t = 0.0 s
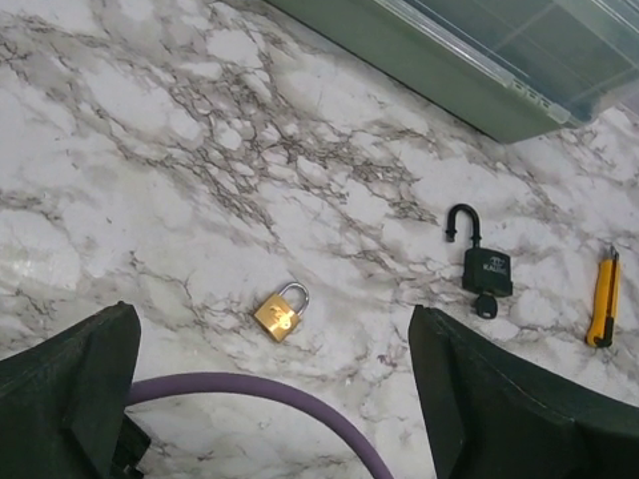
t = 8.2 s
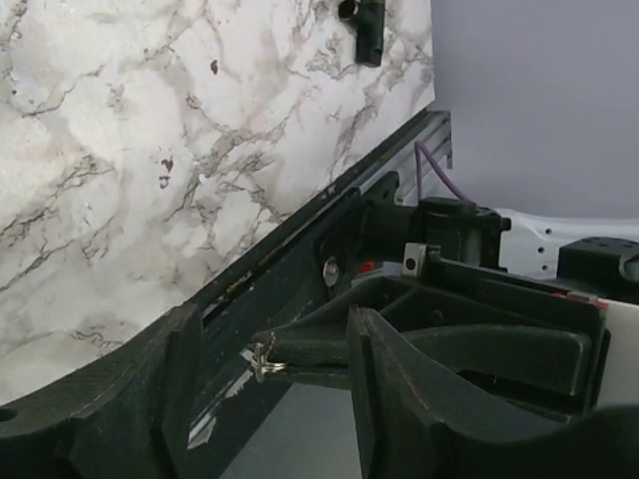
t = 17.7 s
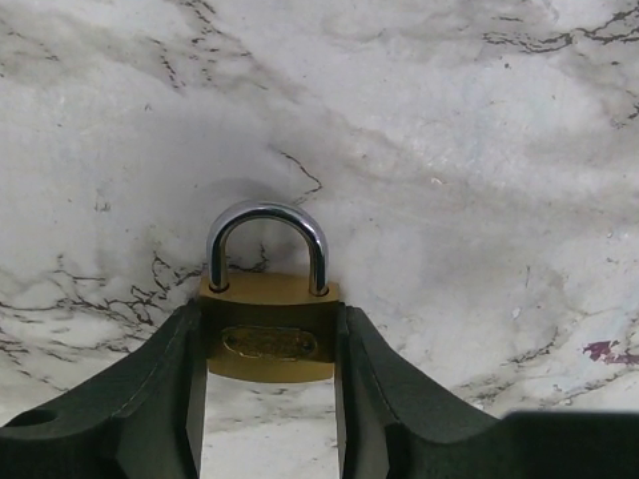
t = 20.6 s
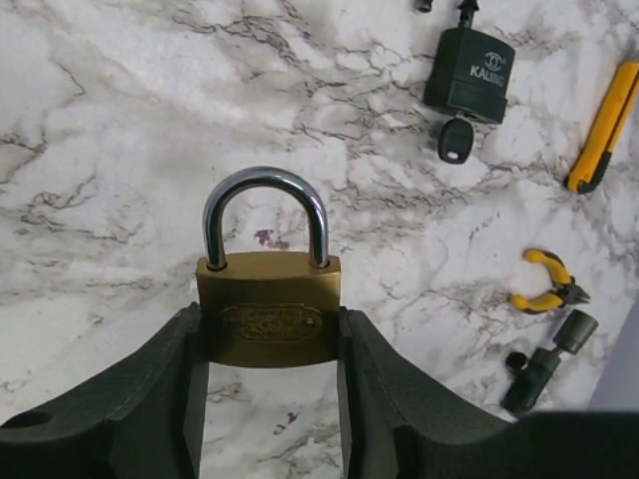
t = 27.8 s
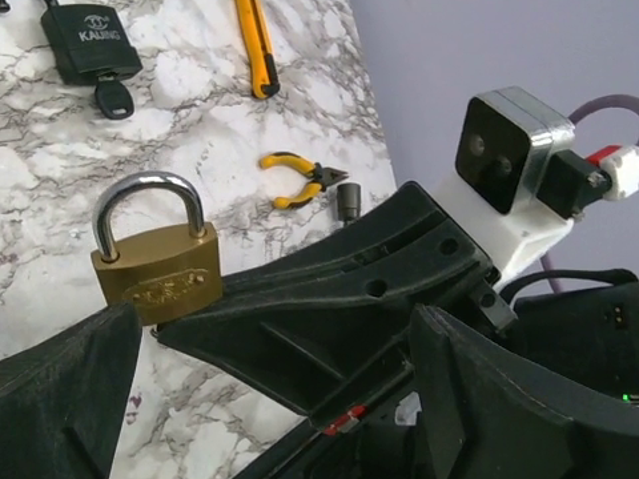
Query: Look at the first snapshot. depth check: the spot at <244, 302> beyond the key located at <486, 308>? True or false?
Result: False.
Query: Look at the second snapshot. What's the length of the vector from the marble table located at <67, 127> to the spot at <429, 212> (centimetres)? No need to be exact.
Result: Roughly 34 cm.
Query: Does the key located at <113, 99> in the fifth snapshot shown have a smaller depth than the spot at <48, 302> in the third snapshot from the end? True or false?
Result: False.
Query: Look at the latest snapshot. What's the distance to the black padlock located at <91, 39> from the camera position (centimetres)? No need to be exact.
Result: Roughly 35 cm.
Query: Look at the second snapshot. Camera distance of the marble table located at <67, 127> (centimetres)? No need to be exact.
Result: Roughly 27 cm.
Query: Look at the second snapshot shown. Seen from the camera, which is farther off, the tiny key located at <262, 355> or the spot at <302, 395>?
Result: The spot at <302, 395>.
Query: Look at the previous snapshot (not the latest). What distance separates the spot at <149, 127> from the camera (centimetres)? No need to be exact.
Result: Roughly 23 cm.
